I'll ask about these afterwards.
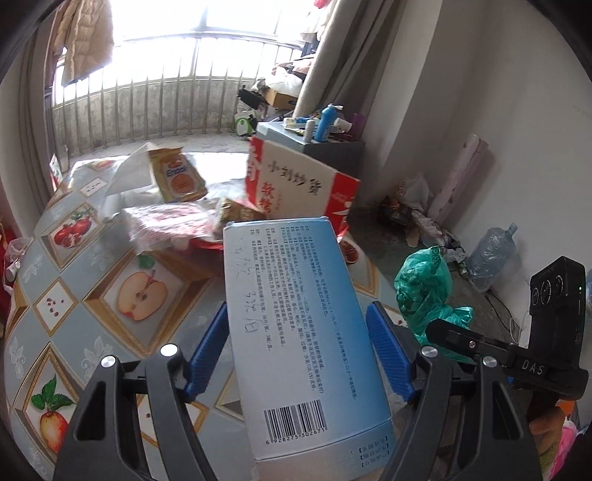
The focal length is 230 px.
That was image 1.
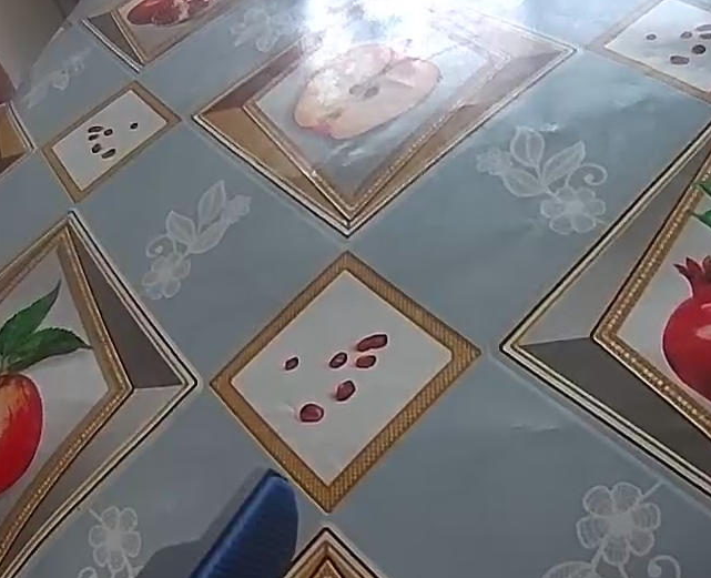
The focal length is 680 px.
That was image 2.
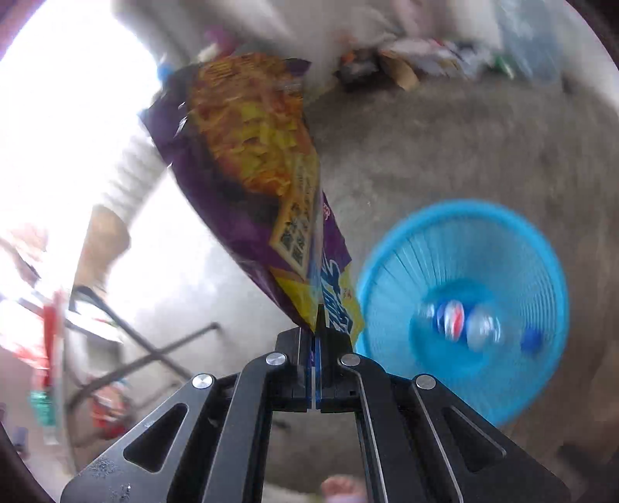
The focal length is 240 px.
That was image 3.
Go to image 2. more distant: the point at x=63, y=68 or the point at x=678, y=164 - The point at x=63, y=68
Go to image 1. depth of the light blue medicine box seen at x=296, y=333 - 0.108 meters
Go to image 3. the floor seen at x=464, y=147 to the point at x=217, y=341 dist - 0.847 meters
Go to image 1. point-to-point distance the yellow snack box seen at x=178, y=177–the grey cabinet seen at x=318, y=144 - 0.803 meters
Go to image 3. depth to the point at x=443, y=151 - 0.486 meters
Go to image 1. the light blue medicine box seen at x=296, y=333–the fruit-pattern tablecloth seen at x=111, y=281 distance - 0.262 meters
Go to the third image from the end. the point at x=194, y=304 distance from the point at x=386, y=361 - 0.216 meters
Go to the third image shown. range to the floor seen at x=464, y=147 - 0.459 meters
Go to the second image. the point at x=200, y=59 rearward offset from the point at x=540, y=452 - 0.183 meters
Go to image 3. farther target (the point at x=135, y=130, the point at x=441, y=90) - The point at x=135, y=130
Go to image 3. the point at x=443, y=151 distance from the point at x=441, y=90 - 0.306 meters
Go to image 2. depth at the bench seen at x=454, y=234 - 0.236 meters
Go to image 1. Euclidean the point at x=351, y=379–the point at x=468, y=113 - 1.878 meters
